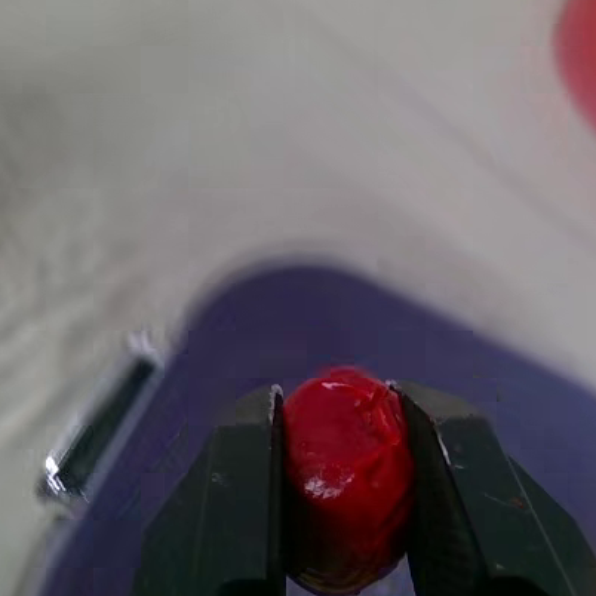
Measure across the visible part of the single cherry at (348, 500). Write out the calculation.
Actual span ≈ 3.2 cm
Edges: (346, 366), (351, 595)
Span in pixels = √((351 − 346)² + (595 − 366)²) = 229 px
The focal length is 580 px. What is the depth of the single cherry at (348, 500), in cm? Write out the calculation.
Depth = focal length × actual span ÷ span in pixels = 580 × 3.2 ÷ 229 = 8.1 cm
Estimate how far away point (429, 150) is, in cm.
28.6
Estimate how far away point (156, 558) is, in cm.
6.1
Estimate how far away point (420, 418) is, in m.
0.08
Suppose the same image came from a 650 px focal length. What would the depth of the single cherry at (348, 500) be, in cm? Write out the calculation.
Depth = focal length × actual span ÷ span in pixels = 650 × 3.2 ÷ 229 = 9.1 cm
